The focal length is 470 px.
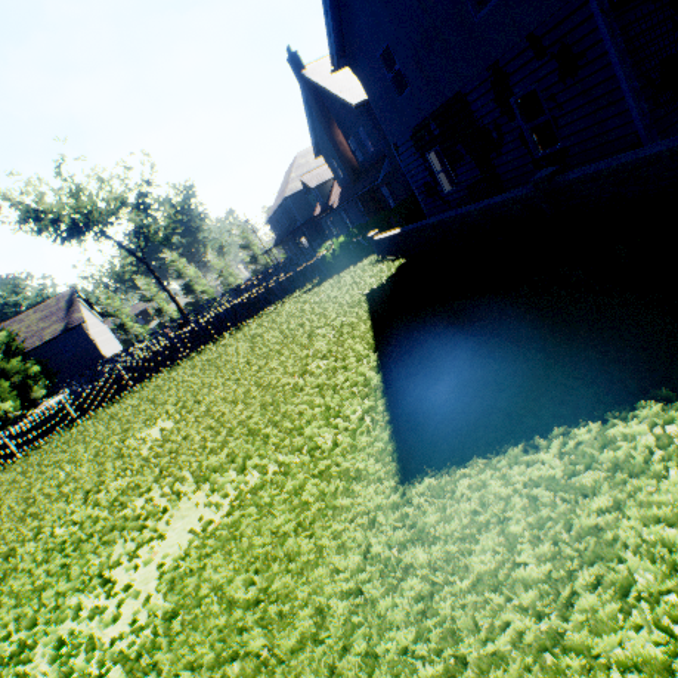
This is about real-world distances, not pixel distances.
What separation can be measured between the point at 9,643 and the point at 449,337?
18.9ft

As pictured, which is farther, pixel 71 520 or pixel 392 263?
pixel 392 263

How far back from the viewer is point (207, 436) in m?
8.25

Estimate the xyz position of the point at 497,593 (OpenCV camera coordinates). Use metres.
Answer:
(0.82, 1.30, 2.41)

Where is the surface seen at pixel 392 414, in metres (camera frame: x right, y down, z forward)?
(0.59, 0.80, 5.06)

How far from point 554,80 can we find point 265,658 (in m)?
11.3

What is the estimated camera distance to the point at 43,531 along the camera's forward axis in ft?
27.8

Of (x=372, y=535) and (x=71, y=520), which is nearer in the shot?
(x=372, y=535)

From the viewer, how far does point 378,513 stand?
3642mm

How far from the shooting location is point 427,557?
9.63 feet

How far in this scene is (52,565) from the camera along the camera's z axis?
6.61 metres

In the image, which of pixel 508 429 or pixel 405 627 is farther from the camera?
pixel 508 429

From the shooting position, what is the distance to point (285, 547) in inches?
157

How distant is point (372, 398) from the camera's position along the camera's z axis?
5819mm

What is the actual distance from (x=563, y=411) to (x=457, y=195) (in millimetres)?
13597

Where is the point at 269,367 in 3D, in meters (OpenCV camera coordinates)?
(-1.47, 0.60, 10.70)

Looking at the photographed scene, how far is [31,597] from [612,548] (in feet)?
21.1

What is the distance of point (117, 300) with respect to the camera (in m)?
75.1

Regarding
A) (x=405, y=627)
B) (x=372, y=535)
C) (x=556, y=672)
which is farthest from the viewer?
(x=372, y=535)

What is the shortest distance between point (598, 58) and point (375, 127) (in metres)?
18.6

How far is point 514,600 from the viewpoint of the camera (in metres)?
2.41

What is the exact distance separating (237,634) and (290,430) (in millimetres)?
3050

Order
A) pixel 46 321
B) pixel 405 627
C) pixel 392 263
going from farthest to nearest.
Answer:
pixel 46 321
pixel 392 263
pixel 405 627
